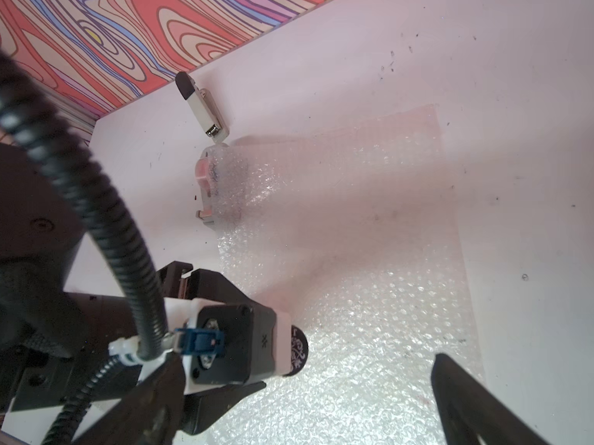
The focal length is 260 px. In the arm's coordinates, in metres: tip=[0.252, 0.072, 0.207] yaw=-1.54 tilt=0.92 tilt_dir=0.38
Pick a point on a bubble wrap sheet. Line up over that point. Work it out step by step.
Bubble wrap sheet: pixel (334, 208)
Spot straight below the gripper: (392, 347)
Offset right in the image ≈ -0.057 m
Offset up in the image ≈ 0.152 m
Image right, in the arm's axes = (cos(yaw), sin(yaw)) = (cos(-1.54), sin(-1.54)) = (0.031, -1.000)
Image up, in the arm's axes = (-sin(yaw), cos(yaw)) = (1.000, 0.031)
Move = offset right × image right + offset up × image up = -0.057 × (0.031, -1.000) + 0.152 × (1.000, 0.031) = (0.150, 0.062) m
New position = tip + move = (0.252, 0.072) + (0.150, 0.062) = (0.402, 0.134) m
Length of the move = √(0.150² + 0.062²) = 0.162 m
Lined up before the move (within 0.02 m)? 0.162 ≥ 0.02, so no
